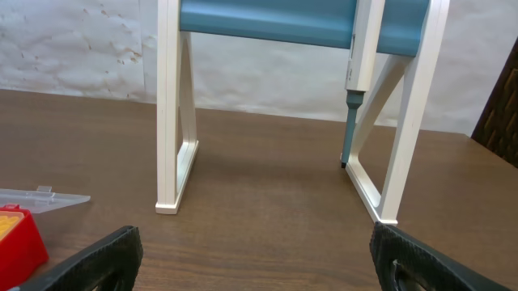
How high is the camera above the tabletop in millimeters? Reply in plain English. It's 256 mm up.
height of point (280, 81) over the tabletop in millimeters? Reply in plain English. It's 80 mm up.
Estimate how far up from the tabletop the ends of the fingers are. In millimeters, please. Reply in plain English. The tips are 179 mm up.
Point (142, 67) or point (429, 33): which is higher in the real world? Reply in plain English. Point (429, 33) is higher.
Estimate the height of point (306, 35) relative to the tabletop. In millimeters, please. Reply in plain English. It's 219 mm up.
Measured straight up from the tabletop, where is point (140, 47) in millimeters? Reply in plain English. It's 123 mm up.
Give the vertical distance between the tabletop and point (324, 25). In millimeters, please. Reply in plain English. It's 231 mm up.
